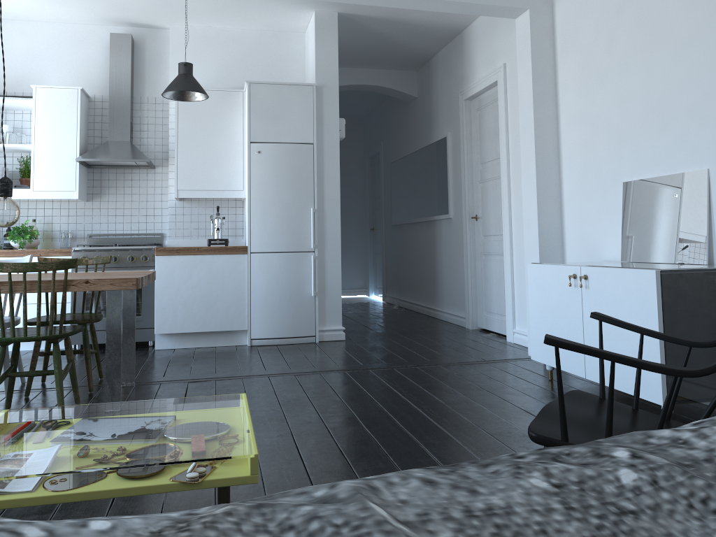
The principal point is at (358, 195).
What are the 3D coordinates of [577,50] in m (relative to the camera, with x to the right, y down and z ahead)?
(1.58, -1.04, 4.43)

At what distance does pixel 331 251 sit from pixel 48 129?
2.81 m

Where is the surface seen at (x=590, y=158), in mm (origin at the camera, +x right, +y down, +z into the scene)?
(1613, -255, 4272)

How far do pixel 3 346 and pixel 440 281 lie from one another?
4877mm

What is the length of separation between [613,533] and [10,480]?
155 cm

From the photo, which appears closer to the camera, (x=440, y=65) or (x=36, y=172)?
(x=36, y=172)

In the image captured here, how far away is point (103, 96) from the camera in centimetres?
610

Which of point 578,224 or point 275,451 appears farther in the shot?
point 578,224

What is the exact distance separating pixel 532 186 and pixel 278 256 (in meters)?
2.28

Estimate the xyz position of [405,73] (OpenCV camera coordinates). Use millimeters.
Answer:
(618, -1565, 7941)

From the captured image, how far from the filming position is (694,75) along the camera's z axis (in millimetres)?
3344

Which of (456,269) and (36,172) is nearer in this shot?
(36,172)

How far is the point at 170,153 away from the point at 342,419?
379 cm

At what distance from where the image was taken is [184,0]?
557cm

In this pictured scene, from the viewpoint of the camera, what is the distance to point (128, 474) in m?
1.38

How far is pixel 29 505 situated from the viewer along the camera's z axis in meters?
1.29

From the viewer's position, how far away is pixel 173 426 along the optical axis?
6177 millimetres

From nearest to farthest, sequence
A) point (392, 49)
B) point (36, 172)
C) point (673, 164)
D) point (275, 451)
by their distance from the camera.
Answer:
point (275, 451) → point (673, 164) → point (36, 172) → point (392, 49)

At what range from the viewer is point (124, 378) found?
387cm

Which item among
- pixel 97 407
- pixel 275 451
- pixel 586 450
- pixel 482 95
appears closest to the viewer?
pixel 586 450

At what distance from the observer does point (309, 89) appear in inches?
225

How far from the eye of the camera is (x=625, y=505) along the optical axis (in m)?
0.18

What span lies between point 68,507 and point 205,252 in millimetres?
3364
